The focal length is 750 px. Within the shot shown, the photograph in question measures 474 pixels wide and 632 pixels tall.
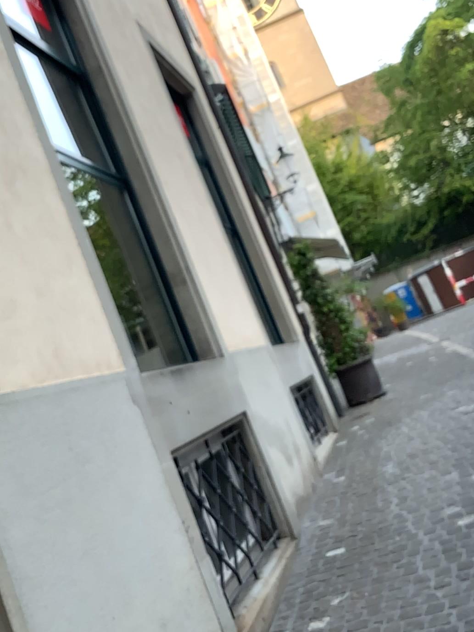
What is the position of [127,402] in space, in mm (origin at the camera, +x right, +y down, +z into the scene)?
(-468, 369, 3207)

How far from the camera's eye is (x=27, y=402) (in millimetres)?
2482

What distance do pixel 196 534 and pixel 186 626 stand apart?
55 cm

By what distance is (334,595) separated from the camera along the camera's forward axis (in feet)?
12.3

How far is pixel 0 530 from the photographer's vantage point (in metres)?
2.08

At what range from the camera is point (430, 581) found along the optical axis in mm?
3471

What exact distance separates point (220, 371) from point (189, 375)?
42 centimetres

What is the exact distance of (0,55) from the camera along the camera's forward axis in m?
3.36

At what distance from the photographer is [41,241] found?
10.1 ft

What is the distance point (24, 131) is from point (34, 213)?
18.3 inches

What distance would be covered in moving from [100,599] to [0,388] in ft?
2.44

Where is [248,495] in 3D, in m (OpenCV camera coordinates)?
(0.06, 1.06, 4.49)

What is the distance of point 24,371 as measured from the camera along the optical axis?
8.34 feet

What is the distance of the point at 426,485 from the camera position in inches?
190

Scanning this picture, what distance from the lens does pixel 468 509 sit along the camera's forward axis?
4149 mm

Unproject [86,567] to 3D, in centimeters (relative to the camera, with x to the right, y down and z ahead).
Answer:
(-48, 80, 243)
